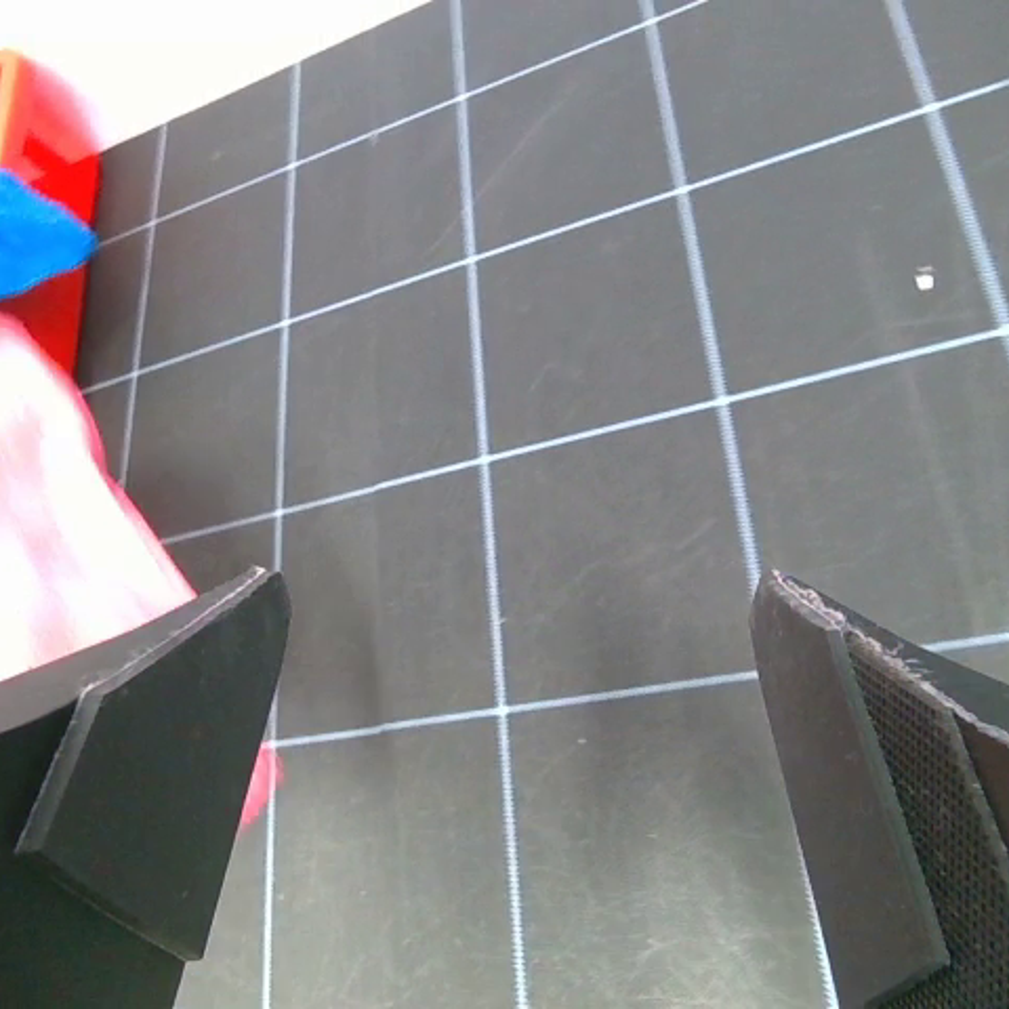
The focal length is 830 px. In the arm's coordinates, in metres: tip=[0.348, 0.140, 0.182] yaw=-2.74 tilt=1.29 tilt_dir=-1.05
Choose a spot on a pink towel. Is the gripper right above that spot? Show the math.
Pink towel: at (7, 556)
Spot straight below the gripper: (710, 721)
Gap right in the picture ≈ -0.180 m
Gap up in the picture ≈ 0.039 m
Picture right, in the arm's axes = (cos(yaw), sin(yaw)) = (cos(-2.74), sin(-2.74)) = (-0.920, -0.391)
Picture up, in the arm's axes = (-sin(yaw), cos(yaw)) = (0.391, -0.920)
Move = gap right · picture right + gap up · picture up = -0.180 · (-0.920, -0.391) + 0.039 · (0.391, -0.920) = (0.181, 0.034) m
Goal = tip + move = (0.348, 0.140) + (0.181, 0.034) = (0.529, 0.174) m
Length of the move = √(0.181² + 0.034²) = 0.184 m
Lined up (within 0.02 m)? 0.184 ≥ 0.02, so no
